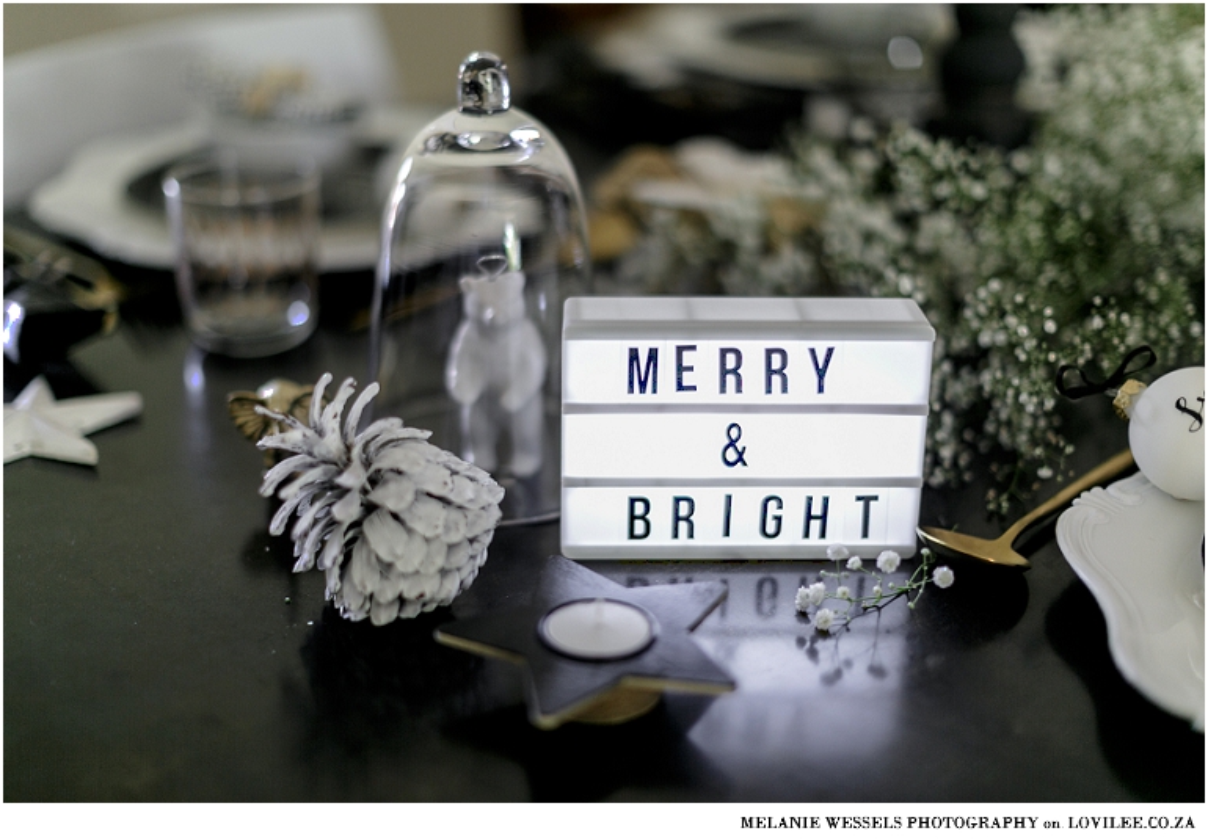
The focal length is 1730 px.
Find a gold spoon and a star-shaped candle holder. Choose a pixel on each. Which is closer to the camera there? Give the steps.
Gold spoon: at (1007, 538), depth ≈ 68.7 cm
Star-shaped candle holder: at (596, 645), depth ≈ 58.8 cm
Compare the depths: 58.8 < 68.7
Closer: star-shaped candle holder
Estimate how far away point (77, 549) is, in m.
0.688
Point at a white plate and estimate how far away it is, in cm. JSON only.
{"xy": [146, 229], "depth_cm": 96.9}
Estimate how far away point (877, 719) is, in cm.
59.9
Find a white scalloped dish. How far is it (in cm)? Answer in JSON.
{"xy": [1146, 587], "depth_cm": 63.3}
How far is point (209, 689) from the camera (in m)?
0.609
